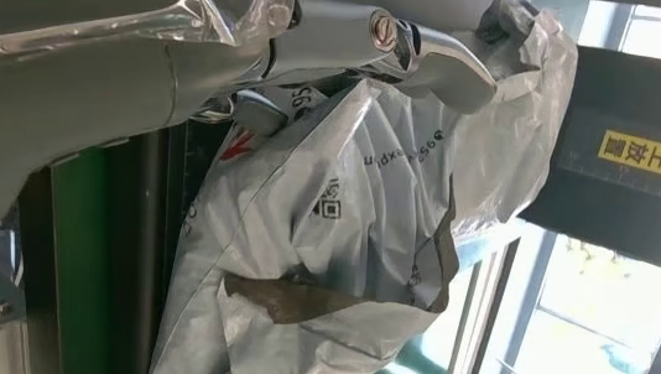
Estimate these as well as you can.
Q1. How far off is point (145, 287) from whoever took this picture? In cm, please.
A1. 24.7

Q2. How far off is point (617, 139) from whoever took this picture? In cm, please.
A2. 37.3

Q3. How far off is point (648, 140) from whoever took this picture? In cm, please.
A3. 36.0

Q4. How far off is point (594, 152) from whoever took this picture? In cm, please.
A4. 38.4

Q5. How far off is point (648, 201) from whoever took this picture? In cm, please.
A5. 36.3

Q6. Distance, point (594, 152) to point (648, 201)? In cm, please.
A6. 5.0

